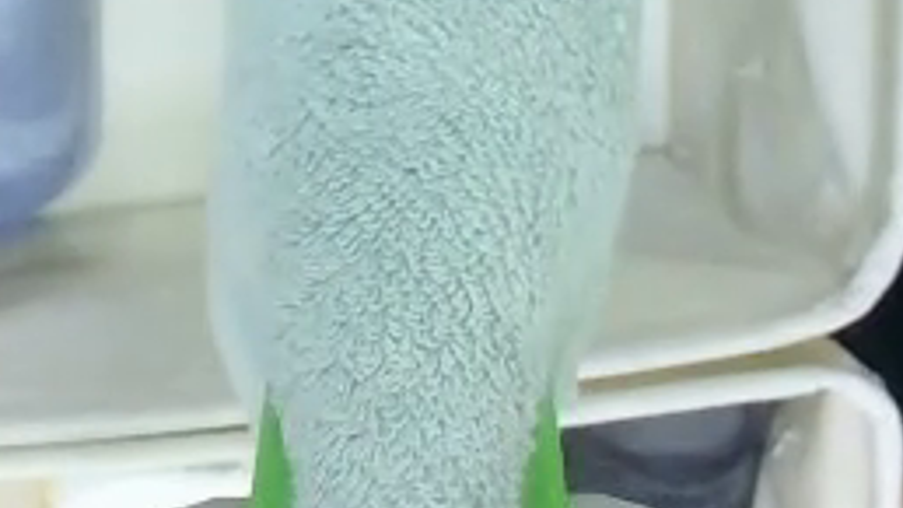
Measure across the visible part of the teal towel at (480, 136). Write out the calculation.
Real size ≈ 4.8 cm
Opposite edges: (222, 124), (631, 143)
Size in the image = √((631 - 222)² + (143 - 124)²) = 409 px
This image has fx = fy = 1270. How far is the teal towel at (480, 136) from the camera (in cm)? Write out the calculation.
Distance from the camera = focal length × real size / size in the image = 1270 × 4.8 / 409 = 14.9 cm
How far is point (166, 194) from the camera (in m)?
0.401
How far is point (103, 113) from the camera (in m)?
0.391
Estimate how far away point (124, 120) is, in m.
0.394
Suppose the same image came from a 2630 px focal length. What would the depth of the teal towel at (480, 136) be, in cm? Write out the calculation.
Distance from the camera = focal length × real size / size in the image = 2630 × 4.8 / 409 = 30.9 cm
